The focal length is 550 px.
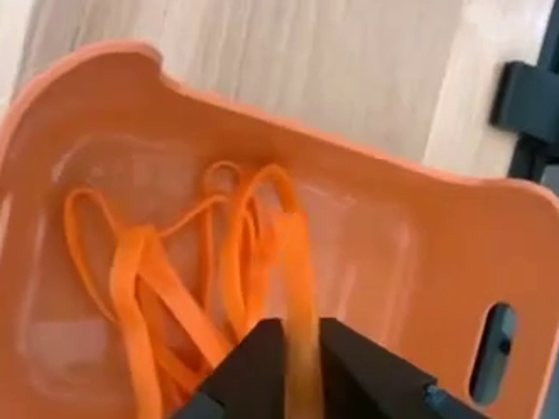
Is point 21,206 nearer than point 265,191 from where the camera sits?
Yes

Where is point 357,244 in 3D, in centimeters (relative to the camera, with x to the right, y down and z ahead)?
(2.7, 1.3, 19.7)

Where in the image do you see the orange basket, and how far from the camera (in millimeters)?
(441, 264), 193 millimeters

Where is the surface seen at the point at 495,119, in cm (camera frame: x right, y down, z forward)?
(8.4, -3.5, 22.3)

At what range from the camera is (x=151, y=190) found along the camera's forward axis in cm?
16.4

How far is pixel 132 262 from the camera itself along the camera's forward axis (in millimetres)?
144

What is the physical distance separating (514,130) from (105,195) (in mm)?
158

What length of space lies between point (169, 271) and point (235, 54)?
0.07 meters

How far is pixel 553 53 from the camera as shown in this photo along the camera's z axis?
0.773 feet

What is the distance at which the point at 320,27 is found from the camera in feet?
0.61

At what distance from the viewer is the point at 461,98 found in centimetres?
21.7

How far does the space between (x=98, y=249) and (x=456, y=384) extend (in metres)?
0.12

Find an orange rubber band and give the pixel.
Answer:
[294, 308]

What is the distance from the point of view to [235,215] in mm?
169

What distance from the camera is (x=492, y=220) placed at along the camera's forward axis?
0.17 metres

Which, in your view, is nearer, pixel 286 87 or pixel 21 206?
pixel 21 206

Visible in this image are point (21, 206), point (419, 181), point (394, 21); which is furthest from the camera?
point (394, 21)

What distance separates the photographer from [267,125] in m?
0.14

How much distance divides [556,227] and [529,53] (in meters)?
0.10
